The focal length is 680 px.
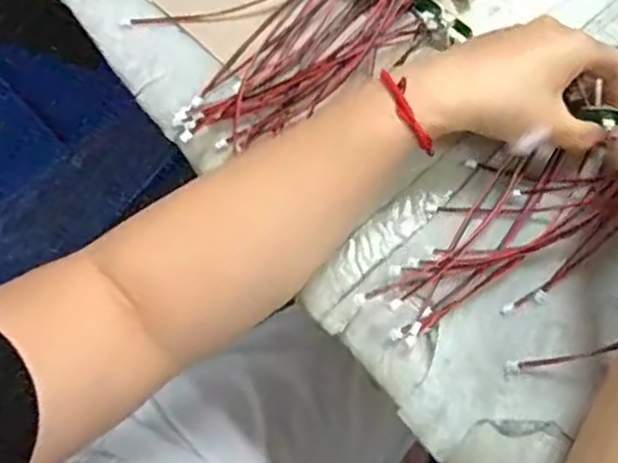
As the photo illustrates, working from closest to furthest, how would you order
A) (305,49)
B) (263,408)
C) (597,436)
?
(597,436) < (305,49) < (263,408)

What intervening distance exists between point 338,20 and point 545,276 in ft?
0.719

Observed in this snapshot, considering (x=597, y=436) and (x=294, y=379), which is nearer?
(x=597, y=436)

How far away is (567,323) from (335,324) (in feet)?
0.453

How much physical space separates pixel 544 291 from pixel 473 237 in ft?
0.174

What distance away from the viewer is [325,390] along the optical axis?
1.959 feet

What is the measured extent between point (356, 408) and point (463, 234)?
245 mm

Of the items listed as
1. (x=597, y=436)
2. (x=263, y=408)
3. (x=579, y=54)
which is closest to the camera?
(x=597, y=436)

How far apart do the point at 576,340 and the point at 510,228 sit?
3.01 inches

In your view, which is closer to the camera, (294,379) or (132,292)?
(132,292)

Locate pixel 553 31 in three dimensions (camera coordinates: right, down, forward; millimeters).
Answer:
(144, -118, 380)

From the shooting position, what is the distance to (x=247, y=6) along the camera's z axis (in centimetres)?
47.0

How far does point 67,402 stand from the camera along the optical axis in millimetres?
358

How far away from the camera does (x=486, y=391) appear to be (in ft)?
1.303

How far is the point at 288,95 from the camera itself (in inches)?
17.34

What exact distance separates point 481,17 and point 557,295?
7.79 inches

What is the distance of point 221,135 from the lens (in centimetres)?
44.1

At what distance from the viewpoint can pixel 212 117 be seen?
439 millimetres

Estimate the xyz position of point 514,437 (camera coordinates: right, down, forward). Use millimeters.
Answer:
(117, 116, 389)

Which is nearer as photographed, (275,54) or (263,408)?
(275,54)

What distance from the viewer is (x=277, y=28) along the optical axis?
46.1 cm

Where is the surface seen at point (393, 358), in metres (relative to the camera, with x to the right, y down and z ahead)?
(0.050, 0.073, 0.402)

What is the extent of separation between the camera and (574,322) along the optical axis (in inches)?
15.82
